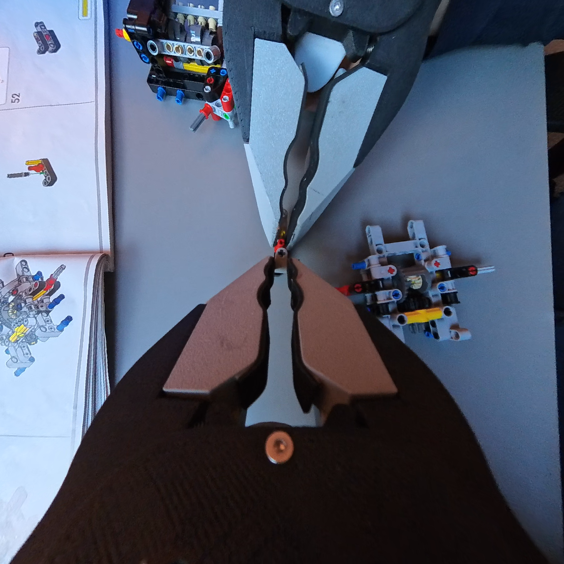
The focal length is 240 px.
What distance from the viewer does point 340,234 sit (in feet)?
0.609

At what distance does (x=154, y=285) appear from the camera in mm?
176

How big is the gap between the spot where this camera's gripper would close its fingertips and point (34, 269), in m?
0.166

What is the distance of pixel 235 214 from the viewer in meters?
0.185

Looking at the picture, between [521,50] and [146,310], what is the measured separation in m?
0.393

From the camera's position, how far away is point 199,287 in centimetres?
17.7

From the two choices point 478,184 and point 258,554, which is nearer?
point 258,554

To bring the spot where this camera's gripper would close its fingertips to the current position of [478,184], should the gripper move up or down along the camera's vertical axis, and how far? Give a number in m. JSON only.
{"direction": "up", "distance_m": 0.065}

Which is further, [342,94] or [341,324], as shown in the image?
[342,94]

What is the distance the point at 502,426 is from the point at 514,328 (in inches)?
2.77

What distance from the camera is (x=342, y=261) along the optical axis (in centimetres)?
18.3

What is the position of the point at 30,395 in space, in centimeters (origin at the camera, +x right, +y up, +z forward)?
(-16.1, -7.3, 15.2)

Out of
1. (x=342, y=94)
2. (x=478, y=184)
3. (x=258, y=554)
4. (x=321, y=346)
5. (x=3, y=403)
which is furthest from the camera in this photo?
(x=478, y=184)

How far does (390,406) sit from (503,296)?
0.616 ft

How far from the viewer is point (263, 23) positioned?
0.331 ft

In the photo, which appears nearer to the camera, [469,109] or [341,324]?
[341,324]

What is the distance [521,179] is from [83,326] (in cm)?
35.0

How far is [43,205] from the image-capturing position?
17.7cm

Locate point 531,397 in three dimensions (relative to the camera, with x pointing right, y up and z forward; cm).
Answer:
(18.1, -8.4, 17.1)

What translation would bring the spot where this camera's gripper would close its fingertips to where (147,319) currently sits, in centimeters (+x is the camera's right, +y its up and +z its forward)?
(-9.8, -4.2, 2.0)

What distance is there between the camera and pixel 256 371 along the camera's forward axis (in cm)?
7.1

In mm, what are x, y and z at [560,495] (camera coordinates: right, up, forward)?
(191, -146, 162)

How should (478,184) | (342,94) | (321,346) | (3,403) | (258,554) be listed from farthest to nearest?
(478,184), (3,403), (342,94), (321,346), (258,554)

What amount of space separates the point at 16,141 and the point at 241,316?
244 mm

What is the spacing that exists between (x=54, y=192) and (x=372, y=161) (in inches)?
9.78

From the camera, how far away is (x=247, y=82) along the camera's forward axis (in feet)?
0.364

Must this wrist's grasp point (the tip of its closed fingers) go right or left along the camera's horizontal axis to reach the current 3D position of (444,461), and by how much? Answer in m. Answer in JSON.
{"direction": "right", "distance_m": 0.035}
